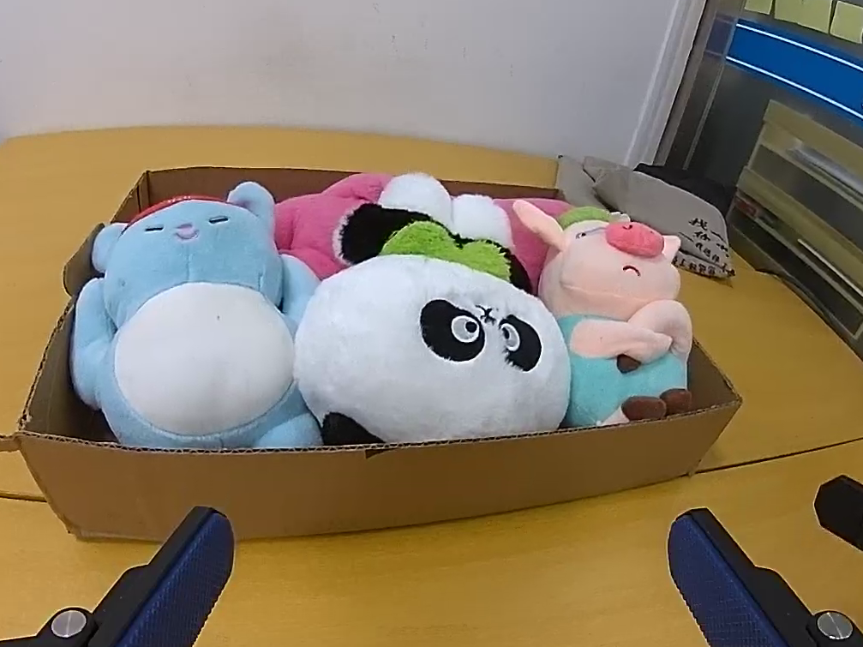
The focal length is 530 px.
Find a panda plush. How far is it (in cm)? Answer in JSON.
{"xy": [422, 344], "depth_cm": 26.0}
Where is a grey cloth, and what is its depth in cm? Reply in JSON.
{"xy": [698, 224], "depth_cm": 78.3}
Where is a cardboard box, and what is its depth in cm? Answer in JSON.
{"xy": [104, 487], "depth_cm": 20.8}
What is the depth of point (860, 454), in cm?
46.7
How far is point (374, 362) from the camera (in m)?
0.254
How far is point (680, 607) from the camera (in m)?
0.291
